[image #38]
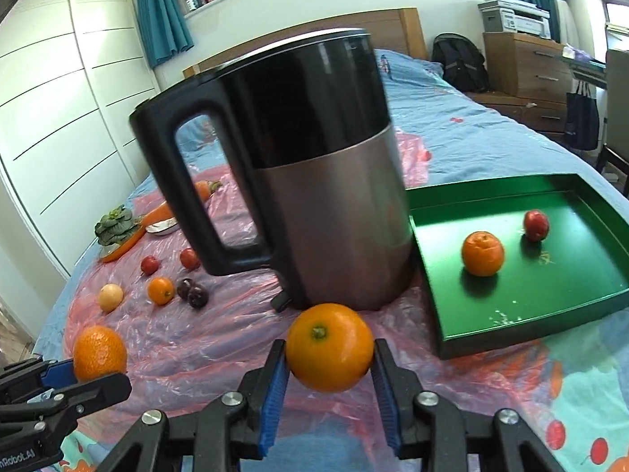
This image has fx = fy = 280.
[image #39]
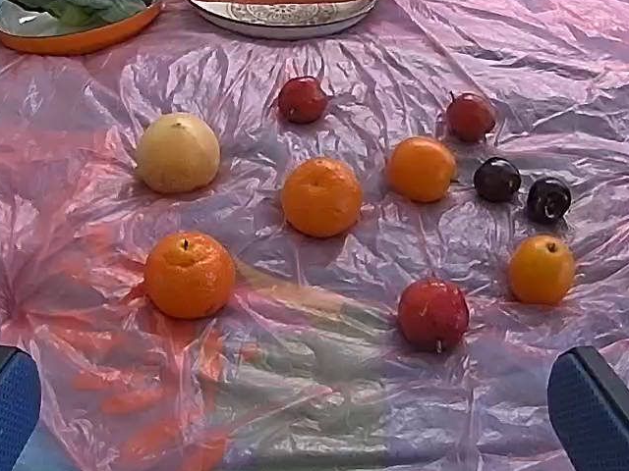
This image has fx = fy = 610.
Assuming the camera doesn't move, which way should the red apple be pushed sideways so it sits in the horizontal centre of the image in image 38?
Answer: left
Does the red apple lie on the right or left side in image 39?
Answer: right
